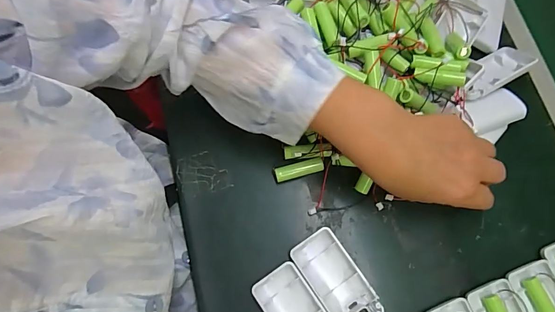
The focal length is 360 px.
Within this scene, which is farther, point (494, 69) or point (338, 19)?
point (494, 69)

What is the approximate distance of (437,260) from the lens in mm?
337

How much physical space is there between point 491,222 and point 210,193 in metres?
0.28

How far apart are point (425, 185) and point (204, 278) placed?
0.724 ft

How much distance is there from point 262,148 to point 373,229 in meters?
0.14

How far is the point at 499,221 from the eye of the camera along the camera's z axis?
0.34 m

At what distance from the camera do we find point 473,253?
33.8 cm

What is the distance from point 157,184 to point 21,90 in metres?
0.11

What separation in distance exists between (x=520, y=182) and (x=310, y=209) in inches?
8.65

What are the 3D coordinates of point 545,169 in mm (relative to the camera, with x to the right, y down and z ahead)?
(284, 14, 359)

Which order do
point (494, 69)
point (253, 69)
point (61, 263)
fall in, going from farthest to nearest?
point (494, 69) > point (253, 69) > point (61, 263)

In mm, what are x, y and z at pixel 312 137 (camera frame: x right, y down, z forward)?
(36, -19, 365)

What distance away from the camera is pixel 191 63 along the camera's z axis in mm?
288

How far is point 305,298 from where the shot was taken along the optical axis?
32.9 centimetres

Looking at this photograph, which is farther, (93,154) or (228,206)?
(228,206)

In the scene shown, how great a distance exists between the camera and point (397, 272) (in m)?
0.33

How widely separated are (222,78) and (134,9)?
0.257ft

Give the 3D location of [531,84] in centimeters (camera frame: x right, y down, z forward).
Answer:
(28.4, -8.0, 38.3)

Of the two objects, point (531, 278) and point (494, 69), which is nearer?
point (531, 278)

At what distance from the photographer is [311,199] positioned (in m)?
0.36

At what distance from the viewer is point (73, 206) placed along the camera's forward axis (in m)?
0.20

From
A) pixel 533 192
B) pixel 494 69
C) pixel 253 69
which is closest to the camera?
pixel 253 69

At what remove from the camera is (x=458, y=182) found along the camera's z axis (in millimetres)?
273
